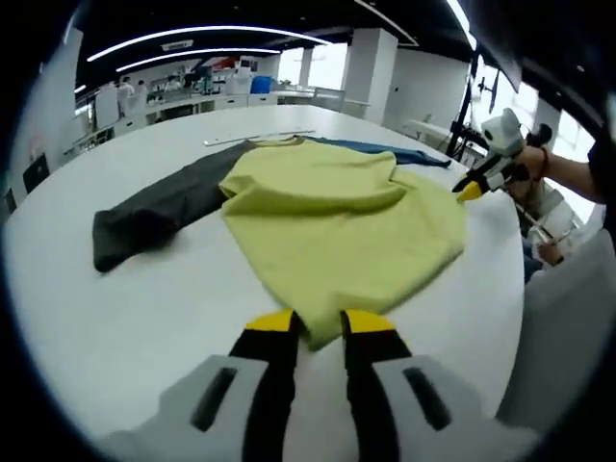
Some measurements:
Camera-to-spot at <462, 353> range? Answer: About 104 millimetres.
How far from the spot at <462, 353> is the spot at <301, 64>? Answer: About 7379 millimetres.
How far does the shirt near <337, 221> lie from the point of view of this shot? Answer: About 208 millimetres.
Let me know the depth of the spot at <224, 64>. Answer: About 4454 millimetres.
In this picture, how far from the camera is the spot at <301, 64>? Answer: About 5052 millimetres.
In this photo, does the spot at <370, 109> lie less than 3000 millimetres from the point the shot was taken from? (yes/no) Answer: No.
I want the one farther from the camera, the spot at <172, 288> or the spot at <321, 240>. Answer: The spot at <321, 240>.
